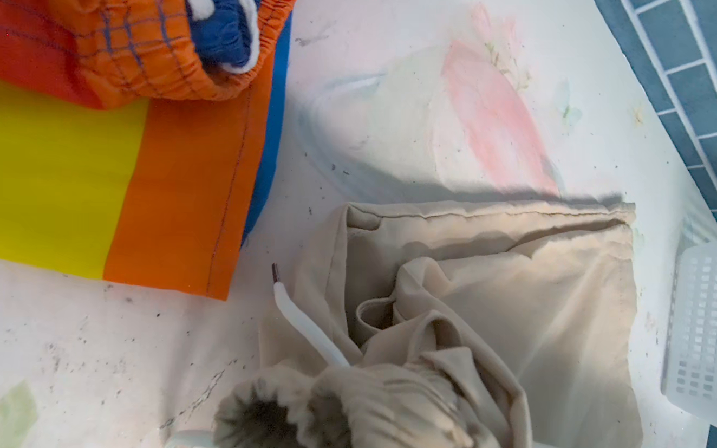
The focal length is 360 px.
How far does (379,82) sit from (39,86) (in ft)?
0.57

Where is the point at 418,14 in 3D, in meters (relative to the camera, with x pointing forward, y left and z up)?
(0.262, -0.040, 0.129)

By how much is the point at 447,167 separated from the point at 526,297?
12.9 centimetres

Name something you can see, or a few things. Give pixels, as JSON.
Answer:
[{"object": "gathered waistband", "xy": [370, 413]}]

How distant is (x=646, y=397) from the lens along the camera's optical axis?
1.521 ft

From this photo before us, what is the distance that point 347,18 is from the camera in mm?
231

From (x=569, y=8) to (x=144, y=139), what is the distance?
15.30 inches

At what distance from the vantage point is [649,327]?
0.47 meters

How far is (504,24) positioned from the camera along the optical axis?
0.32m

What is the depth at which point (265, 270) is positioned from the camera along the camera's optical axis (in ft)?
0.64

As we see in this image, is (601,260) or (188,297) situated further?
(601,260)

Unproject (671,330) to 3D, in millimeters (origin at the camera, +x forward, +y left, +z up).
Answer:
(481, -419, -135)

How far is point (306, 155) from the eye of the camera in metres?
0.21

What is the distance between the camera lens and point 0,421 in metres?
0.13

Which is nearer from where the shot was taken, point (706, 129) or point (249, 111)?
point (249, 111)

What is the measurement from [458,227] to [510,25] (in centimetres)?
16.8

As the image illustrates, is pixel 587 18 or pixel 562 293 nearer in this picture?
pixel 562 293

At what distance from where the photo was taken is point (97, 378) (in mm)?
151
